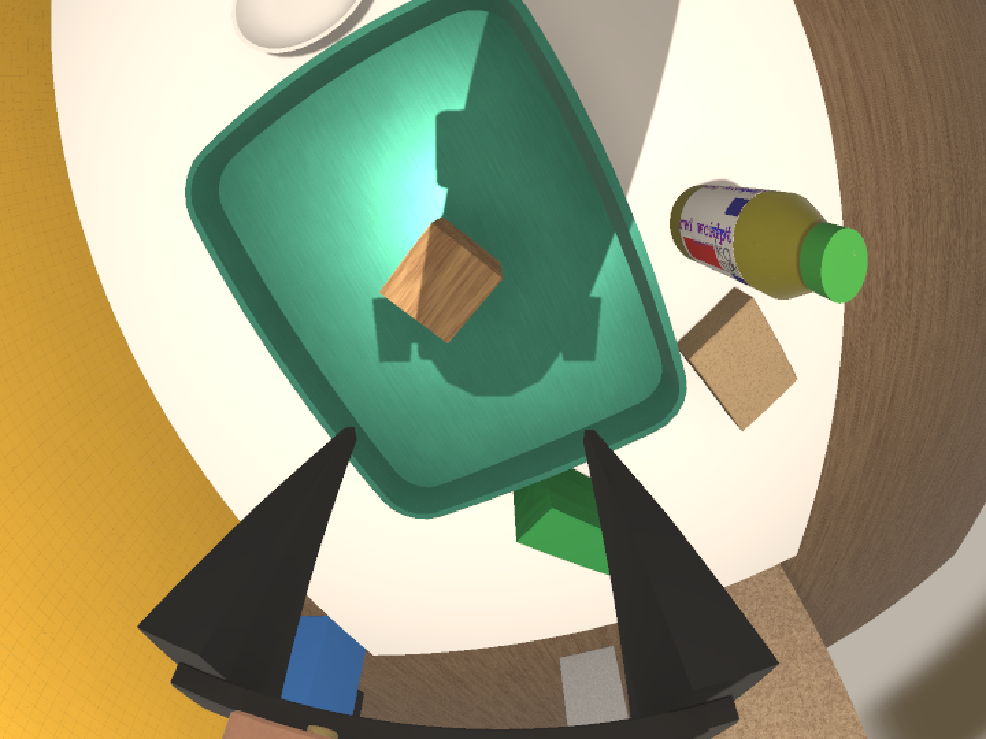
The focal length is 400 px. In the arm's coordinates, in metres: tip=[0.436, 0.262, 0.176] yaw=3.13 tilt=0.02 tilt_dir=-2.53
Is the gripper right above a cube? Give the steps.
Cube: at (443, 279)
Where the gripper would land: (477, 319)
Gap right in the image ≈ -0.014 m
Gap up in the image ≈ 0.035 m
Image right, in the arm's axes = (cos(yaw), sin(yaw)) = (cos(3.13), sin(3.13)) = (-1.000, 0.012)
Image up, in the arm's axes = (-sin(yaw), cos(yaw)) = (-0.012, -1.000)
Move = gap right · image right + gap up · image up = -0.014 · (-1.000, 0.012) + 0.035 · (-0.012, -1.000) = (0.014, -0.035) m
Target = tip + move = (0.436, 0.262) + (0.014, -0.035) = (0.450, 0.227) m
Distance to move = √(0.014² + (-0.035)²) = 0.038 m
Lined up (within 0.02 m)? 0.038 ≥ 0.02, so no
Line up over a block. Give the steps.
Block: at (562, 520)
Where the gripper would land: (477, 319)
Gap right in the image ≈ 0.053 m
Gap up in the image ≈ -0.113 m
Image right, in the arm's axes = (cos(yaw), sin(yaw)) = (cos(3.13), sin(3.13)) = (-1.000, 0.012)
Image up, in the arm's axes = (-sin(yaw), cos(yaw)) = (-0.012, -1.000)
Move = gap right · image right + gap up · image up = 0.053 · (-1.000, 0.012) + (-0.113) · (-0.012, -1.000) = (-0.052, 0.114) m
Target = tip + move = (0.436, 0.262) + (-0.052, 0.114) = (0.384, 0.376) m
Distance to move = √((-0.052)² + 0.114²) = 0.125 m
Lined up before moving (within 0.02 m)? 0.125 ≥ 0.02, so no
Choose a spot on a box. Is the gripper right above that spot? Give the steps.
Box: at (738, 357)
Where the gripper would land: (477, 319)
Gap right in the image ≈ 0.171 m
Gap up in the image ≈ -0.015 m
Image right, in the arm's axes = (cos(yaw), sin(yaw)) = (cos(3.13), sin(3.13)) = (-1.000, 0.012)
Image up, in the arm's axes = (-sin(yaw), cos(yaw)) = (-0.012, -1.000)
Move = gap right · image right + gap up · image up = 0.171 · (-1.000, 0.012) + (-0.015) · (-0.012, -1.000) = (-0.171, 0.017) m
Target = tip + move = (0.436, 0.262) + (-0.171, 0.017) = (0.265, 0.279) m
Distance to move = √((-0.171)² + 0.017²) = 0.172 m
Lined up (within 0.02 m)? 0.172 ≥ 0.02, so no
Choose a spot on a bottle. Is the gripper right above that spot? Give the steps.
Bottle: at (768, 241)
Where the gripper would land: (477, 319)
Gap right in the image ≈ 0.122 m
Gap up in the image ≈ 0.067 m
Image right, in the arm's axes = (cos(yaw), sin(yaw)) = (cos(3.13), sin(3.13)) = (-1.000, 0.012)
Image up, in the arm's axes = (-sin(yaw), cos(yaw)) = (-0.012, -1.000)
Move = gap right · image right + gap up · image up = 0.122 · (-1.000, 0.012) + 0.067 · (-0.012, -1.000) = (-0.123, -0.066) m
Target = tip + move = (0.436, 0.262) + (-0.123, -0.066) = (0.313, 0.196) m
Distance to move = √((-0.123)² + (-0.066)²) = 0.140 m
Lined up (within 0.02 m)? 0.140 ≥ 0.02, so no
